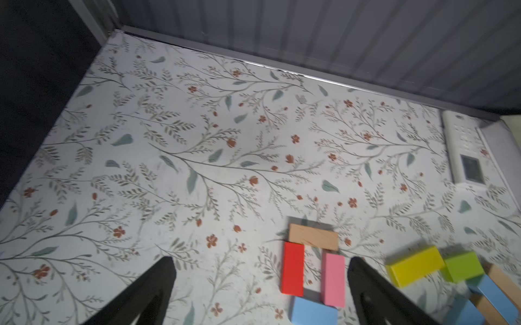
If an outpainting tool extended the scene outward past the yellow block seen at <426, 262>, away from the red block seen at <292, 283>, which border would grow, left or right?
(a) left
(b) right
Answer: (b)
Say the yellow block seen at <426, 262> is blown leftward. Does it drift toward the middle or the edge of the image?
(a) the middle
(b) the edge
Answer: (a)
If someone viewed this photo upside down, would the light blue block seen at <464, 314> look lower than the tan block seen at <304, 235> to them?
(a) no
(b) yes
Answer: (a)
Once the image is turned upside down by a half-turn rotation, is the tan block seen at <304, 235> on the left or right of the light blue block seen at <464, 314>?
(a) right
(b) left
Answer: (a)
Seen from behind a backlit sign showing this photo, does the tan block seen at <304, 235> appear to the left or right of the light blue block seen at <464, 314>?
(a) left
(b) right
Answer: (b)
